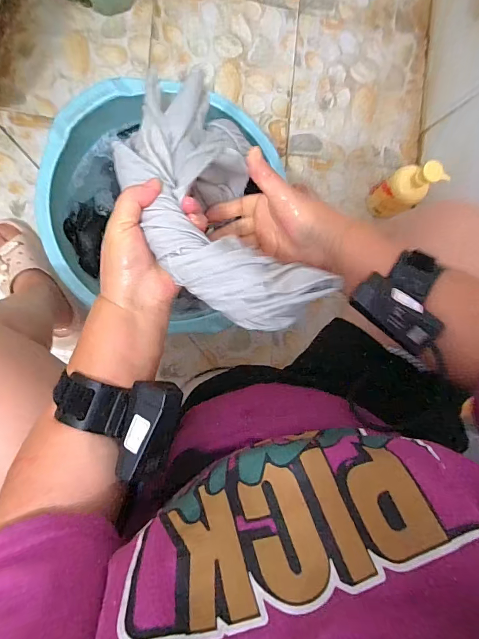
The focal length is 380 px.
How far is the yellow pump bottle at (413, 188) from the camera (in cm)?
75.6
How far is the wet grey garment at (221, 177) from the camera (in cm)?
34.4
